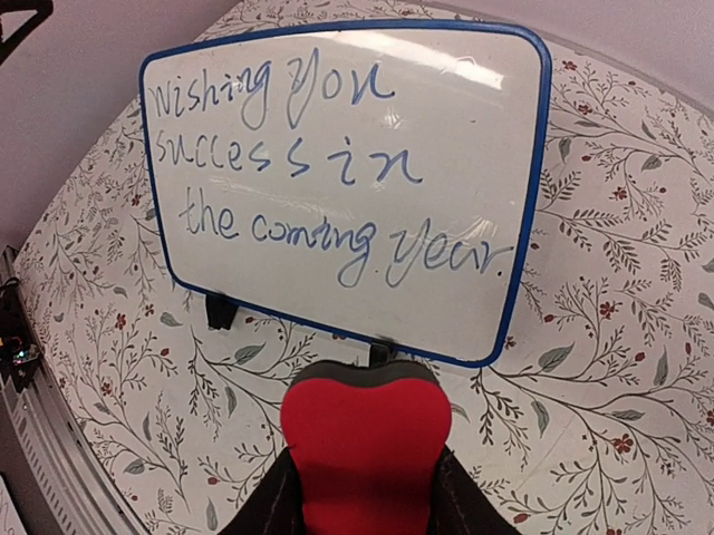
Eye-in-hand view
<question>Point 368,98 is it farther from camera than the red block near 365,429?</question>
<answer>Yes</answer>
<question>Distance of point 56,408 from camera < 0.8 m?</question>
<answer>Yes</answer>
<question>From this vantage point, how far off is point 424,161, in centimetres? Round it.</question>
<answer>20</answer>
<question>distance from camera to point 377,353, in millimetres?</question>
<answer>253</answer>
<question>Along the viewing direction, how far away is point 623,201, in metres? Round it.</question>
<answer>0.28</answer>
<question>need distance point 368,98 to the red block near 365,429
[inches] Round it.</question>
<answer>7</answer>
